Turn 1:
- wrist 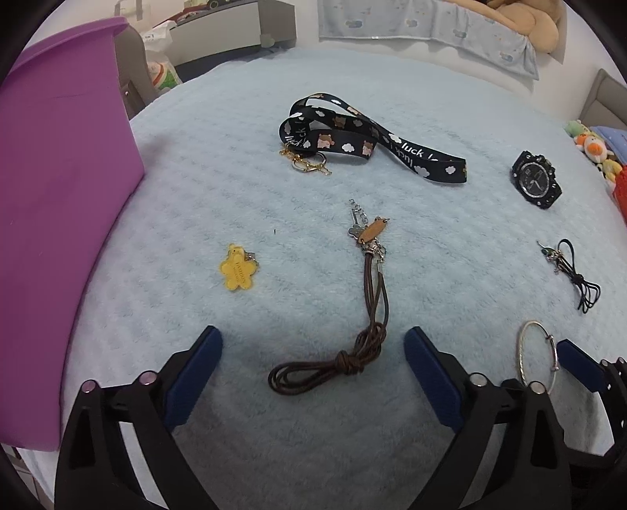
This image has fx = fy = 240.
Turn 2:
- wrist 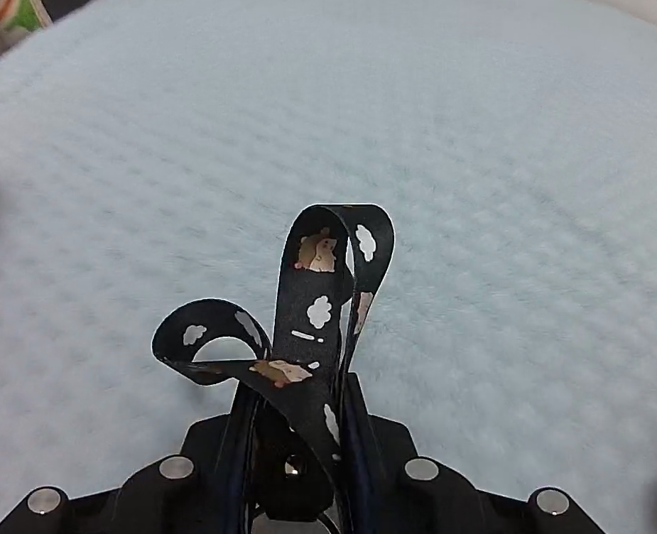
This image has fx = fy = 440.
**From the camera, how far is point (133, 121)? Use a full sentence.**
Measured from the camera, point (133, 121) is 11.9 inches away.

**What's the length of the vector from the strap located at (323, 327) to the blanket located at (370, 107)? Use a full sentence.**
The vector from the strap located at (323, 327) to the blanket located at (370, 107) has a length of 10.0 inches.

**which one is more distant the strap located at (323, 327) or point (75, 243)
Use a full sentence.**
Of the two, the strap located at (323, 327) and point (75, 243), the farther is point (75, 243).

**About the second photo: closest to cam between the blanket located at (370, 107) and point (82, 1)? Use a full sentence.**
Measured from the camera, the closer of the blanket located at (370, 107) and point (82, 1) is the blanket located at (370, 107).

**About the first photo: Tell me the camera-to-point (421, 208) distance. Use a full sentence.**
Point (421, 208) sits 6.1 inches from the camera.

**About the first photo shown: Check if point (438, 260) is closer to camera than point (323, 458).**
No

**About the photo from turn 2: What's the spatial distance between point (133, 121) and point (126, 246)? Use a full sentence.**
The real-world distance between point (133, 121) and point (126, 246) is approximately 5.5 inches.

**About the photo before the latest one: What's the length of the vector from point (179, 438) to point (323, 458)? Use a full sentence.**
Point (179, 438) and point (323, 458) sit about 2.7 inches from each other.

